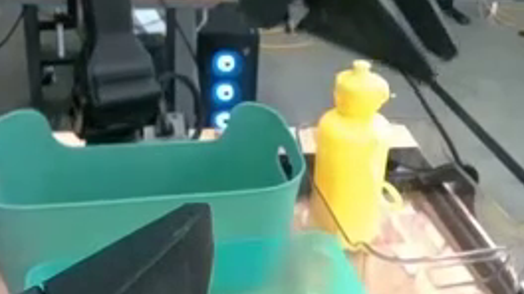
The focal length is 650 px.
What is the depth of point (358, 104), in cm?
59.4
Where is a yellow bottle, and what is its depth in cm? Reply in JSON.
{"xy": [350, 159], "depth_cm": 61.7}
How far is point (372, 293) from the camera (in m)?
0.539
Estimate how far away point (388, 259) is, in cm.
53.7
